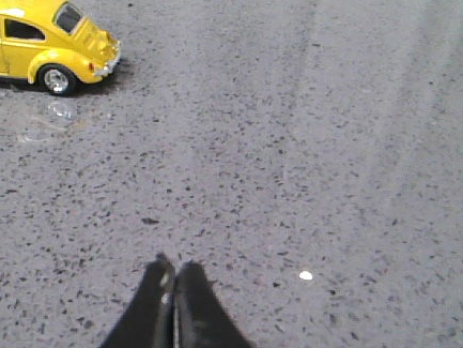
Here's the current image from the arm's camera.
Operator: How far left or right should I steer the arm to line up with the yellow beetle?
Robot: 6.9 centimetres to the left
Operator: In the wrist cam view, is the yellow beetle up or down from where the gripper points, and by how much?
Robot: 3.8 centimetres up
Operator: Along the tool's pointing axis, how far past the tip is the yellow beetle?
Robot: 15.3 centimetres
